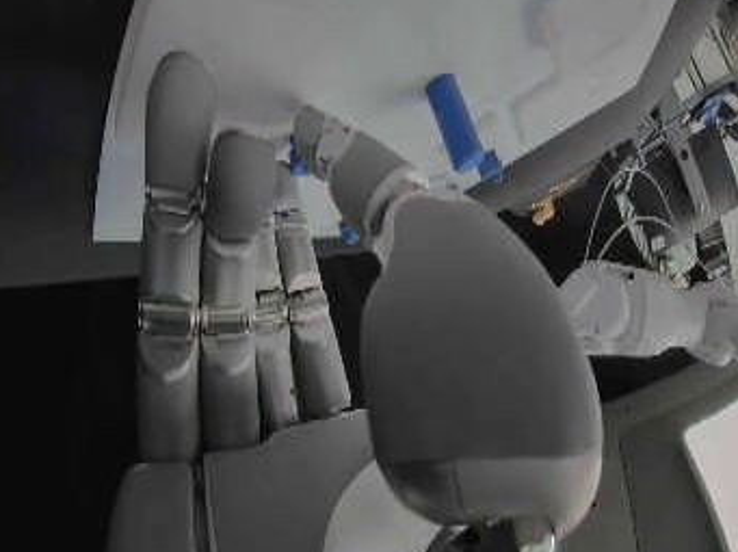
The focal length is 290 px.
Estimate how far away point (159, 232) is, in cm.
7.3
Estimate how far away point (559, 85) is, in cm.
18.2
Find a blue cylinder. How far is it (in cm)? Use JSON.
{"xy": [466, 150], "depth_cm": 12.4}
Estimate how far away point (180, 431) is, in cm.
7.0
